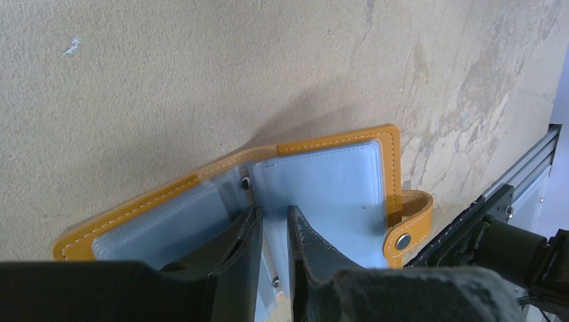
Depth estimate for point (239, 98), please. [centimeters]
13 centimeters
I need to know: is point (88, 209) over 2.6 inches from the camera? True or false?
True
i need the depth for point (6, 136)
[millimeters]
91 millimeters
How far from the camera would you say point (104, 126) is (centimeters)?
11 centimeters
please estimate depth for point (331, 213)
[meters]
0.15 meters
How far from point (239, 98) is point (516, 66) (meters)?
0.35 meters
